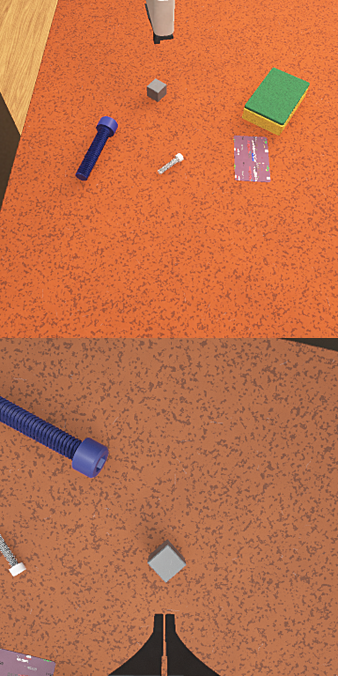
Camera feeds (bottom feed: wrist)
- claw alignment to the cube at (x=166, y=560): Right by 0.2 cm / up by 0.3 cm.
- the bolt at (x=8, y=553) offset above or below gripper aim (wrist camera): Up by 0.5 cm.
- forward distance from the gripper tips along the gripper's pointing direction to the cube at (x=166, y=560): 9.4 cm.
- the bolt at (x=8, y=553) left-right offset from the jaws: Left by 14.7 cm.
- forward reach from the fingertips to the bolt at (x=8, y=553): 11.0 cm.
